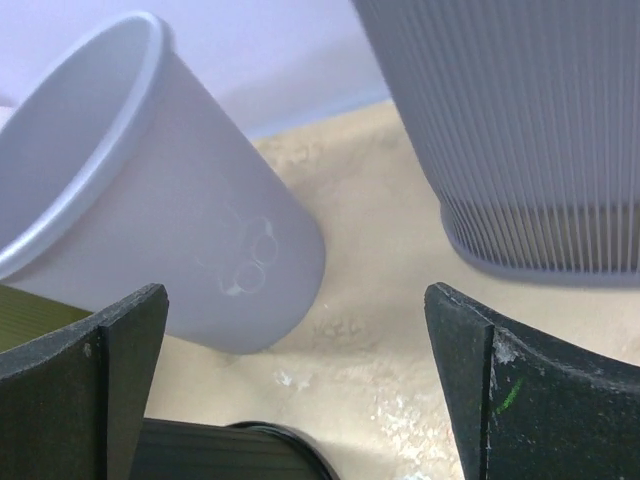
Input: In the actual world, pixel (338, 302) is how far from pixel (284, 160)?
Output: around 23.9 centimetres
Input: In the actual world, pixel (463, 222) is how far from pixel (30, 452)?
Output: around 31.7 centimetres
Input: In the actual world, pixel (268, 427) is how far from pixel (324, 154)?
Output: around 32.8 centimetres
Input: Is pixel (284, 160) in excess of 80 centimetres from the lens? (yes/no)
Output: no
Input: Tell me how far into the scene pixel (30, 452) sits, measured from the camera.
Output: around 7.1 centimetres
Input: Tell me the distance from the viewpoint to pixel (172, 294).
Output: around 33.5 centimetres
